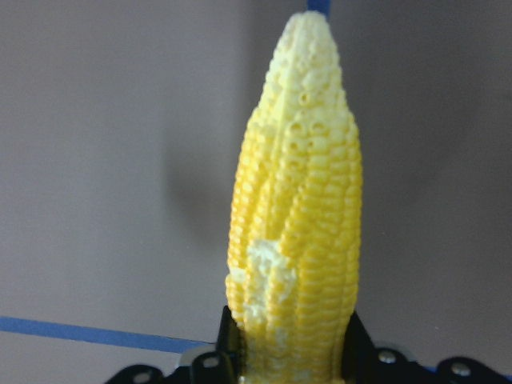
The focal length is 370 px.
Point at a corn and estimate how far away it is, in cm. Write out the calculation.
Position in the image: (296, 240)
Endpoints: (233, 195), (361, 202)
Span in pixels = sqrt((361 - 233)**2 + (202 - 195)**2) = 128 px
Actual span ~ 4.4 cm
Distance = focal length * actual span / span in pixels = 370 * 4.4 / 128 = 12.7 cm
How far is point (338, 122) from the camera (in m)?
0.115
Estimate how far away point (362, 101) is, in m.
0.175
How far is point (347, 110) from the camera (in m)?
0.119
